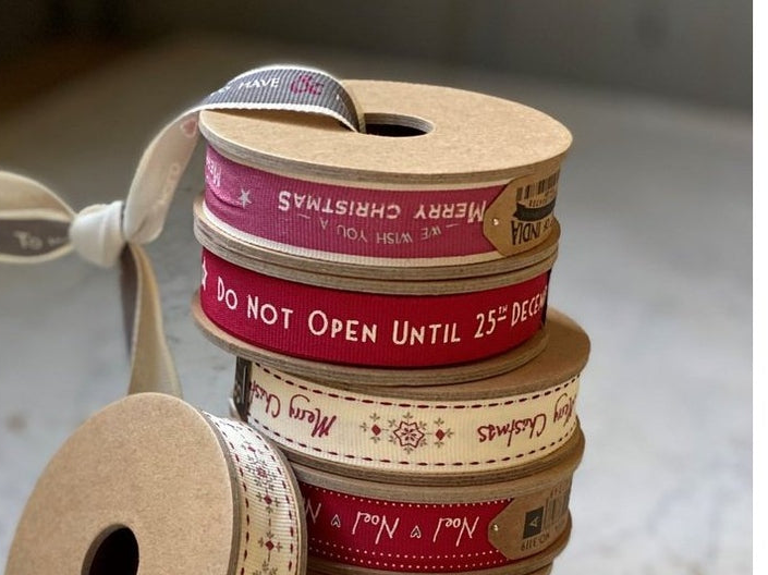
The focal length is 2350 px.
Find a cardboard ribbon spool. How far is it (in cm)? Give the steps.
Location: (389, 181)
Endpoints: (206, 181), (559, 174)
Size in the image = √((559 − 206)² + (181 − 174)²) = 353 px
Real size ≈ 6.3 cm
Distance from the camera = focal length × real size ÷ size in the image = 2350 × 6.3 ÷ 353 = 41.9 cm
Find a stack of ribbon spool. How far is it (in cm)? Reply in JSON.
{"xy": [322, 431], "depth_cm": 43.5}
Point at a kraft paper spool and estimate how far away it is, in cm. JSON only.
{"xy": [173, 573], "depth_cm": 43.5}
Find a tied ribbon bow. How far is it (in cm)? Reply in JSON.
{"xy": [131, 219], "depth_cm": 47.7}
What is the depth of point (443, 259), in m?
0.42
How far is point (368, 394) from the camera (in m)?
0.43
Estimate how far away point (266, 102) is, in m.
0.44
